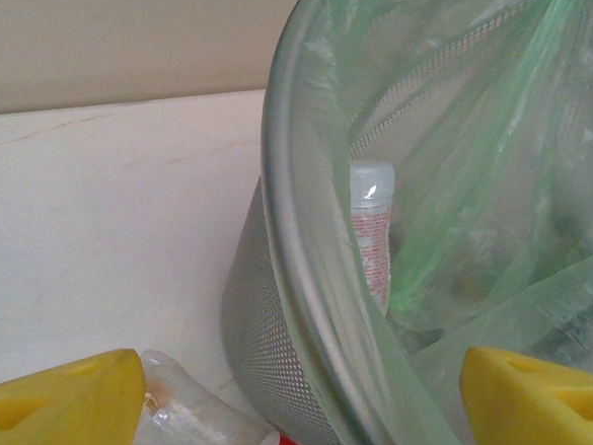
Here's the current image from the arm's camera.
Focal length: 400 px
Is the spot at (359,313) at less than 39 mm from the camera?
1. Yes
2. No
2.
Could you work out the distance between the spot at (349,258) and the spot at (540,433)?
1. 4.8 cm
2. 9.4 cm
1.
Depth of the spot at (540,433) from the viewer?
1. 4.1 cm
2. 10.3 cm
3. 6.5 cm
3.
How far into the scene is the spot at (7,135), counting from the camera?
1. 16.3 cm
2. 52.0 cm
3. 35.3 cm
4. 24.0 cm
3.
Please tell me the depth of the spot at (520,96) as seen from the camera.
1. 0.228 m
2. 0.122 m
1.
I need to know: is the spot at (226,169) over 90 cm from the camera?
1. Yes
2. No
2.
